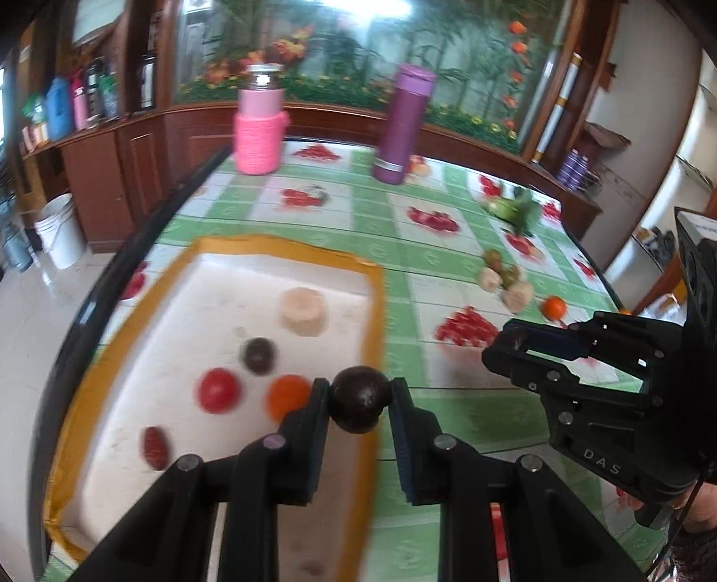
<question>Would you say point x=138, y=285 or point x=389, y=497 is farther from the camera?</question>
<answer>Point x=138, y=285</answer>
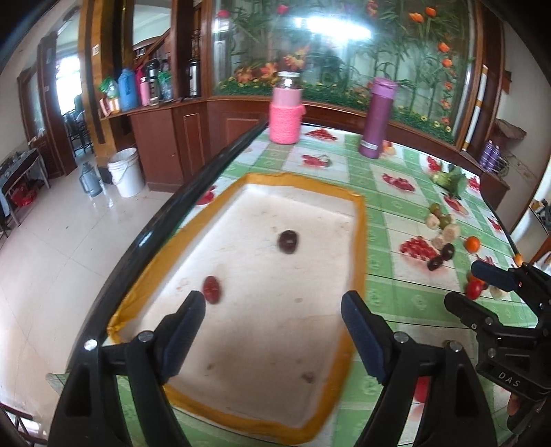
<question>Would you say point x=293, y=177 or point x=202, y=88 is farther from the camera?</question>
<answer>Point x=202, y=88</answer>
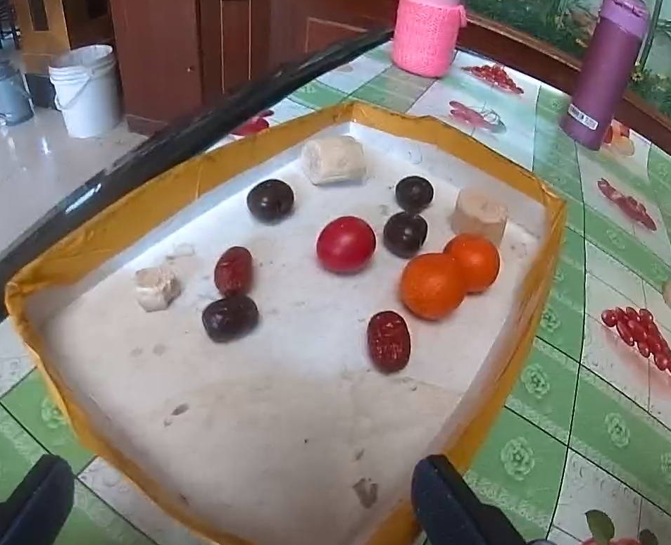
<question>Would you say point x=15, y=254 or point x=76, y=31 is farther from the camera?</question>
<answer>Point x=76, y=31</answer>
